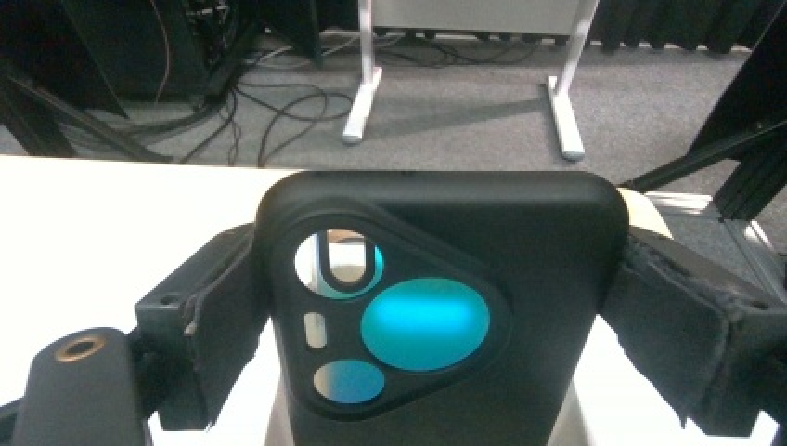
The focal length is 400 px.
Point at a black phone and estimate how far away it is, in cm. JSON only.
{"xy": [446, 307], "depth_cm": 8.8}
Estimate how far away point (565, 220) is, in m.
0.080
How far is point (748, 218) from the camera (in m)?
1.187
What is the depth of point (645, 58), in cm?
183.0
